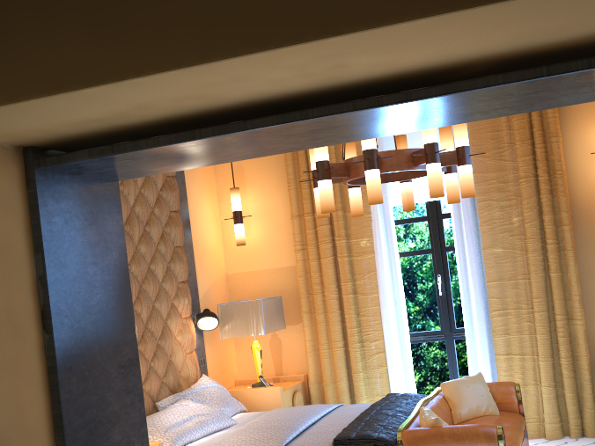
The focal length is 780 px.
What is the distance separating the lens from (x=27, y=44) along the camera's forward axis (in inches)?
95.3

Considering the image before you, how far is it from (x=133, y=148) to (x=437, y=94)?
1129 millimetres

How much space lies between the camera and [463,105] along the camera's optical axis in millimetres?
2724

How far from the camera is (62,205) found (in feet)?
10.5

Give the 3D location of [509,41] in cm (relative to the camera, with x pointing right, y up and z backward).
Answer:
(63, 54, -231)

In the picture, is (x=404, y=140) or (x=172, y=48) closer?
(x=172, y=48)

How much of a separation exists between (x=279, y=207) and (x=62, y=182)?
13.6ft

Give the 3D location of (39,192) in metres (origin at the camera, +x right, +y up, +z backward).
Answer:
(-0.99, 0.12, -3.08)

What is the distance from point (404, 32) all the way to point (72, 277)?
5.80 feet

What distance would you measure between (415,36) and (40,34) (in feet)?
3.65

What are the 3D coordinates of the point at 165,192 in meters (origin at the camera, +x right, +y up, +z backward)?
(-1.06, 0.24, -6.40)

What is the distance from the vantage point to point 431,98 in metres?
2.56

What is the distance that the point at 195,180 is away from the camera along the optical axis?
714cm

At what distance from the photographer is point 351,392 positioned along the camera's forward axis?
22.5 ft

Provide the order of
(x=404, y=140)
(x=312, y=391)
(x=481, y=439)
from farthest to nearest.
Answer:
(x=312, y=391) → (x=404, y=140) → (x=481, y=439)

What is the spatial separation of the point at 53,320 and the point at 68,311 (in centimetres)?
10

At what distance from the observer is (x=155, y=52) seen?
227 cm

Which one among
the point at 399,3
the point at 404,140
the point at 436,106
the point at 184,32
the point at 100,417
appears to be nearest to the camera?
the point at 399,3

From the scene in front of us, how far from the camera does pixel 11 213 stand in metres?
2.97

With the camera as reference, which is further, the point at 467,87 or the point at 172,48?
the point at 467,87

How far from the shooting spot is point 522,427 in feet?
17.5

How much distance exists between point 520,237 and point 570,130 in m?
0.98

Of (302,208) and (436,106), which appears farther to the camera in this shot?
(302,208)
